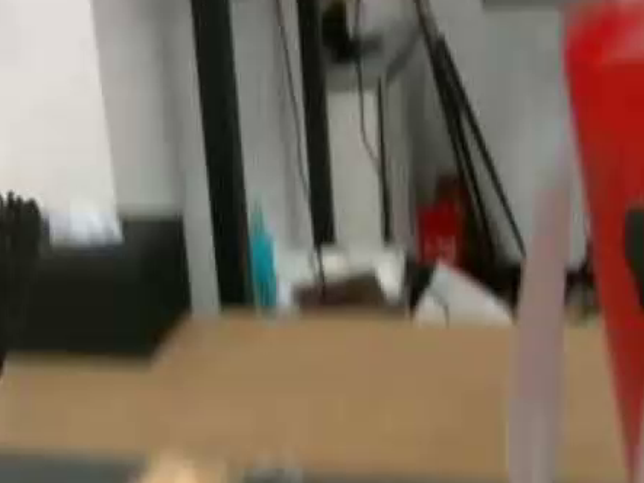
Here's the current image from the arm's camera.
Query: Is the distance from the camera to the point at (114,130) greater than the distance to the point at (481,173)?
Result: no
Query: Next, the distance between the point at (114,130) and the point at (83,246). (in millimeters) Just the number.
Result: 137
Query: What's the straight distance from the point at (486,152) over to the point at (234,437) (millimeters)? Just the number.
Result: 2500
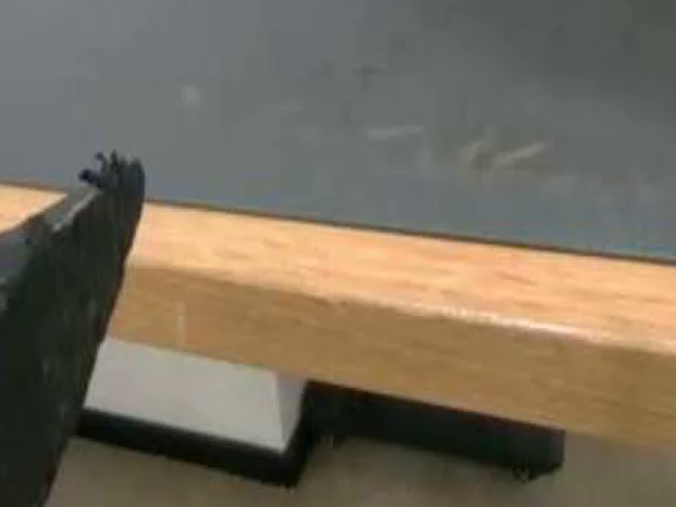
Query: Is the distance from the camera to the point at (42,272) greater than the distance to the point at (266,488)?
Result: no
Query: Next, the distance between the point at (82,318) and the point at (266,488). (in millimeters) Just the number.
Result: 1215
Query: What's the straight distance from the point at (42,272) over to the point at (361,345) (millimeters)? Just the number.
Result: 105
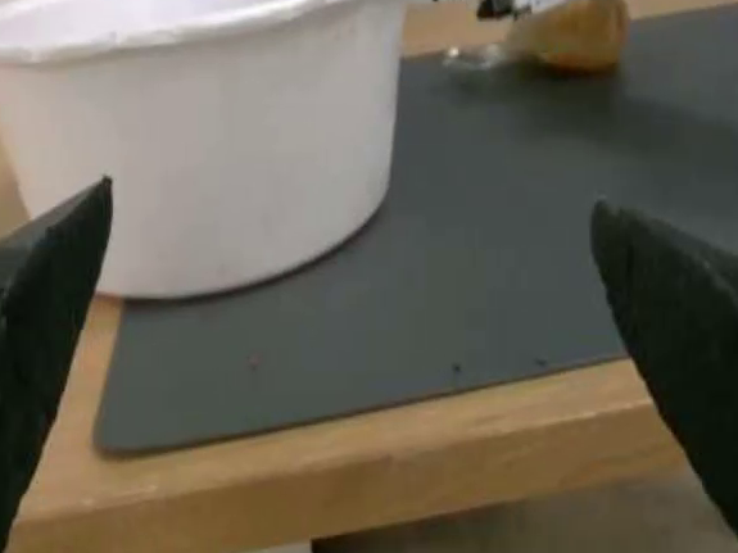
Query: Is the distance from the camera to the point at (511,204) greater than the distance to the point at (616,531)?
Result: no
Query: Next, the distance between the point at (23,155) and the point at (116,444). (in millimeters) Just the number.
Result: 108
Query: What's the straight distance from the point at (511,204) over to the point at (162,329) (millimeters)? Just the number.
Result: 172
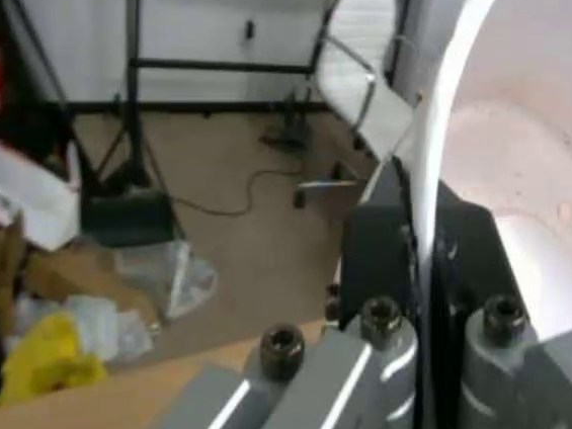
Query: Is the distance from the camera to the point at (32,34) greater than the distance to the point at (230,17)?
Result: no
Query: Next, the distance between the point at (50,285) and the point at (32,34). (in millimeters) Just the number.
Result: 1095
Query: What's the straight distance from the point at (267,40) over to the point at (15,189) (millimeters)? Just the number.
Result: 1735
